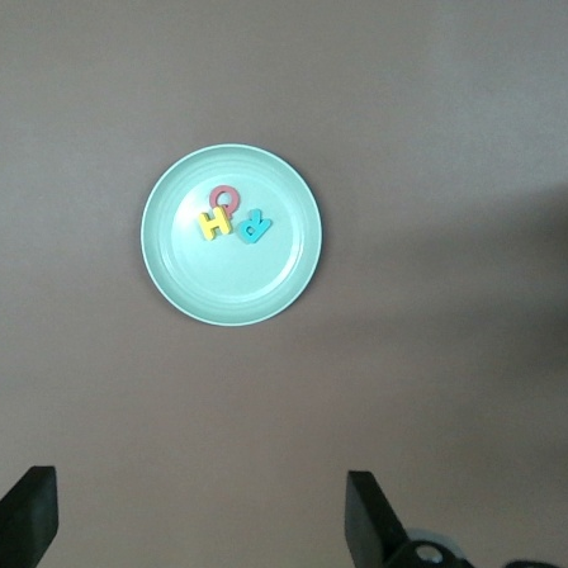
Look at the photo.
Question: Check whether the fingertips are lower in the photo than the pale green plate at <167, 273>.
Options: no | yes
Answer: yes

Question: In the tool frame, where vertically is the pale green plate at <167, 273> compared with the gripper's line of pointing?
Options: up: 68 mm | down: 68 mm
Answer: up: 68 mm

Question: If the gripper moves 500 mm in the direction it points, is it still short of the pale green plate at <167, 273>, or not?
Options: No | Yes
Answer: No

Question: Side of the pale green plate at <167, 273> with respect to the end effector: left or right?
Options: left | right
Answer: left

